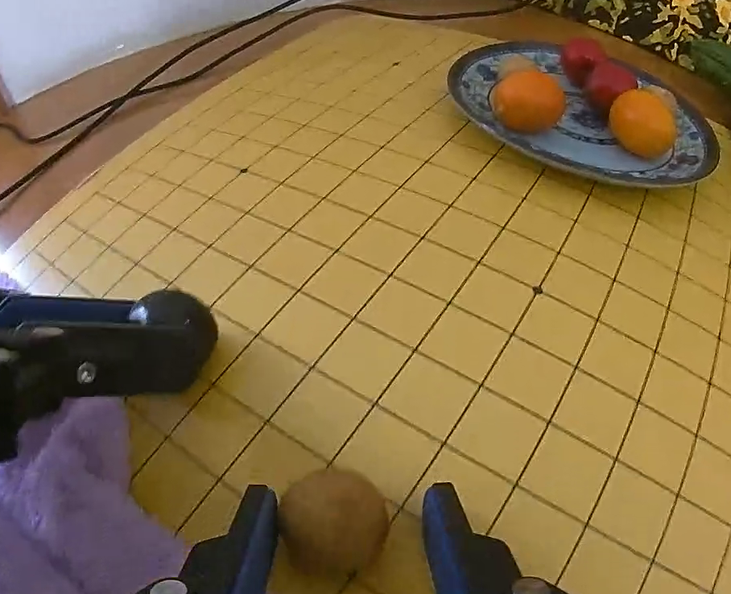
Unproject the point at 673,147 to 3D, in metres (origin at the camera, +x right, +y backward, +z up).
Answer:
(0.162, -0.218, 0.086)

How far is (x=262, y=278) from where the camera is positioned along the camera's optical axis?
178mm

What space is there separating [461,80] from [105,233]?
0.637 feet

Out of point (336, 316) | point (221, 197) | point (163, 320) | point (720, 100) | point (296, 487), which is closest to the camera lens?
point (296, 487)

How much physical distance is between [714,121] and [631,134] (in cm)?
13.3

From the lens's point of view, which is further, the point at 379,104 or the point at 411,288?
the point at 379,104

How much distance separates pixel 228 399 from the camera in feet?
0.480

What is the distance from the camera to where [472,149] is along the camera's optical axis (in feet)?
0.731

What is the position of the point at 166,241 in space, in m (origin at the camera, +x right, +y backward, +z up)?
(-0.084, -0.196, 0.025)

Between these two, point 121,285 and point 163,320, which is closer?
point 163,320

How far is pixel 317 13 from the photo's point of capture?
0.379 metres

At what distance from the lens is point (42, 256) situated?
203 millimetres

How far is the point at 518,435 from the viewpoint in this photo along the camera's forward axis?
132mm

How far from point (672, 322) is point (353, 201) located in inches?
5.25

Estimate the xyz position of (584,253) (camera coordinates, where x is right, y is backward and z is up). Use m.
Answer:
(0.084, -0.177, 0.019)

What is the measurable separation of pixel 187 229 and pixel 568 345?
15.7 centimetres

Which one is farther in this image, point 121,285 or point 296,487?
point 121,285

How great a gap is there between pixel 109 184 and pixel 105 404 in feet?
0.473

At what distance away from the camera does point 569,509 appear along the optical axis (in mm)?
117

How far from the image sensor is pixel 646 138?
0.195 metres

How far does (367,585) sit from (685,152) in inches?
9.80

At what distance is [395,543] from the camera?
0.115 m

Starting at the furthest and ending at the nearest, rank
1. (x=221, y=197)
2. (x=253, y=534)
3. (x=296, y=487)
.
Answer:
(x=221, y=197)
(x=296, y=487)
(x=253, y=534)
